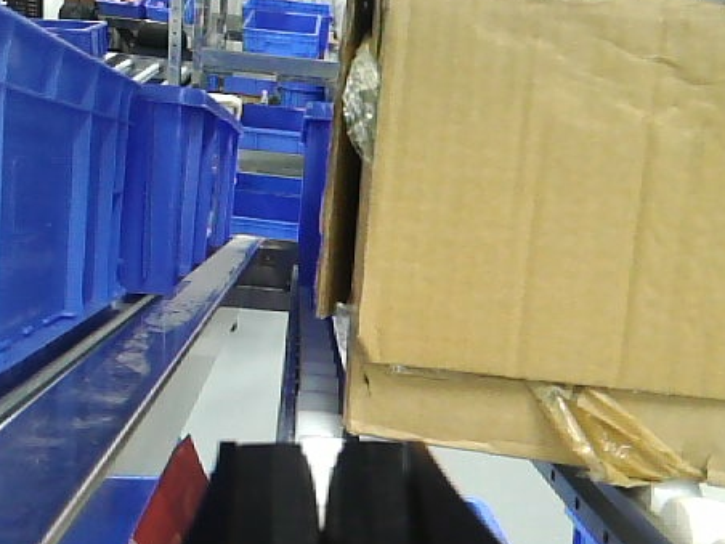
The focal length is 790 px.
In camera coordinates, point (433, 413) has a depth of 352 mm.
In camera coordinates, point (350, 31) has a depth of 341 mm.
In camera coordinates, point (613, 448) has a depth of 344 mm.
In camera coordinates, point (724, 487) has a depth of 342 mm.
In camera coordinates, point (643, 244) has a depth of 331 mm.
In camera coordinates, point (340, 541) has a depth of 89 mm.
